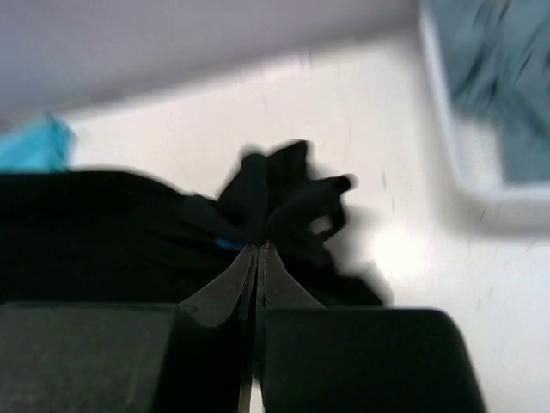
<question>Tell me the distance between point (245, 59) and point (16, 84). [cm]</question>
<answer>The distance from point (245, 59) to point (16, 84) is 44.9 cm.</answer>
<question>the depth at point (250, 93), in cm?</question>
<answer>Relative to the camera, point (250, 93) sits at a depth of 61.4 cm.</answer>
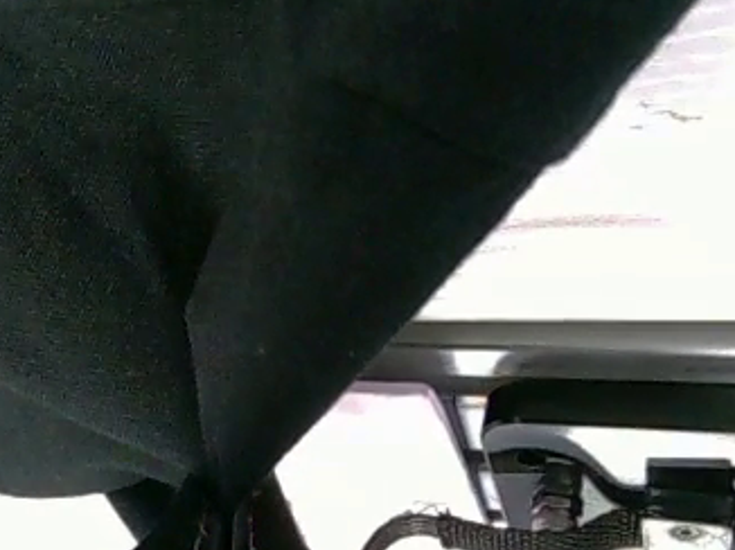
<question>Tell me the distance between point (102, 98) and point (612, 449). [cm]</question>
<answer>The distance from point (102, 98) to point (612, 449) is 12.2 cm.</answer>
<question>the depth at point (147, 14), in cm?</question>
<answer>Relative to the camera, point (147, 14) sits at a depth of 12.5 cm.</answer>
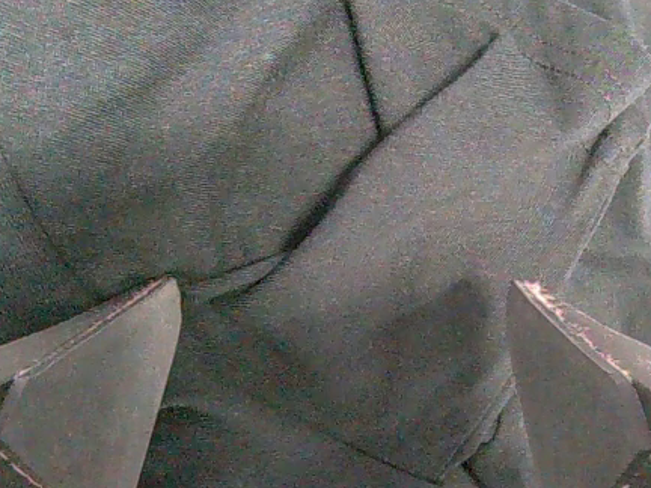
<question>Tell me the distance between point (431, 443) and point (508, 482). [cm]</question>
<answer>The distance from point (431, 443) to point (508, 482) is 3.0 cm.</answer>
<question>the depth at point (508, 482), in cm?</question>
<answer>Relative to the camera, point (508, 482) sits at a depth of 17.6 cm.</answer>
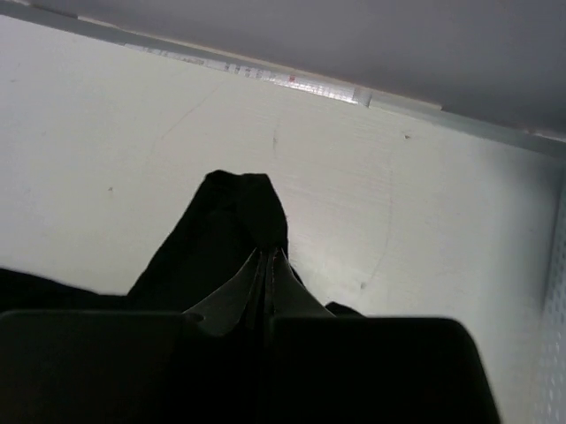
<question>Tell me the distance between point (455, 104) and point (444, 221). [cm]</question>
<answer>The distance from point (455, 104) to point (444, 221) is 12.3 cm.</answer>
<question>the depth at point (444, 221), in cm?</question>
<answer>Relative to the camera, point (444, 221) sits at a depth of 32.1 cm.</answer>
